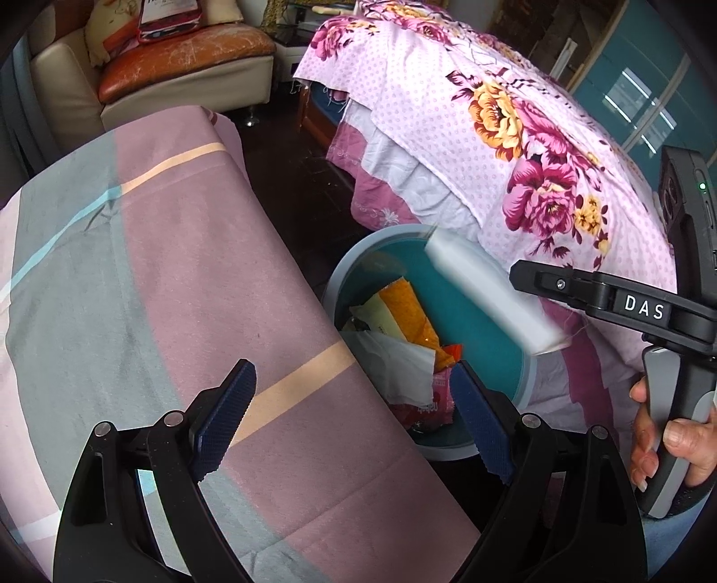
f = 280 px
Operator: is the surface at (363, 243) nearer to camera compared to the surface at (163, 284)
Answer yes or no.
Robot: no
Operator: is the surface at (195, 248) nearer to camera compared to the surface at (278, 439)
Answer yes or no.
Robot: no
Operator: is the surface at (248, 239) nearer to camera compared to the surface at (130, 345)
Answer yes or no.
Robot: no
Operator: Would the surface at (267, 431) be more than 200 mm from the camera in this shot? Answer yes or no.
Robot: no
